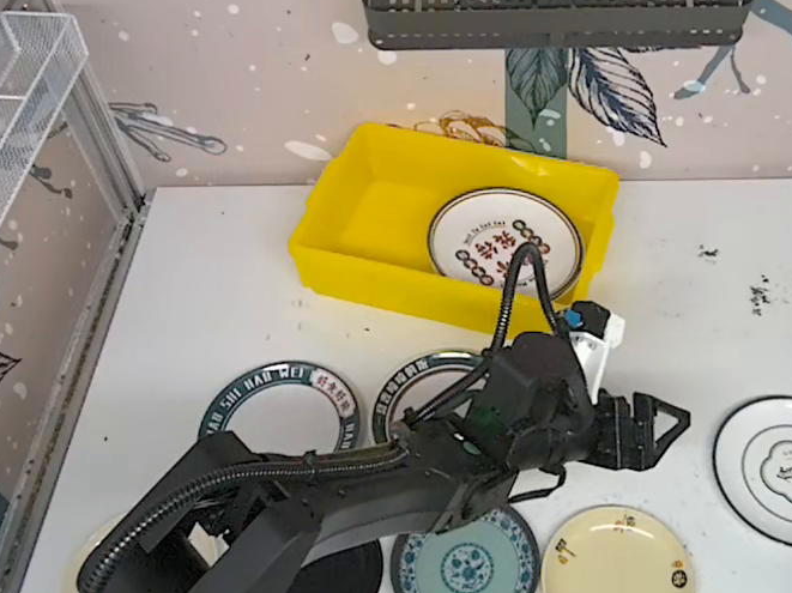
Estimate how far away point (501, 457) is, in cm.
70.5
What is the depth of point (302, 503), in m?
0.506
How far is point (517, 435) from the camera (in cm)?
69.5
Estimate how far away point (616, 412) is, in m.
0.762
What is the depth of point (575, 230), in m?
1.158
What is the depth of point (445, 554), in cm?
89.6
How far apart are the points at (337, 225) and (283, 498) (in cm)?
71.5
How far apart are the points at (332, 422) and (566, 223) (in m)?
0.402
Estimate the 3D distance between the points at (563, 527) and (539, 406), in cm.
25.6
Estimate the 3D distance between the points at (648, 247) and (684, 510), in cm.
38.0
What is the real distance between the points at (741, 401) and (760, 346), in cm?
11.4
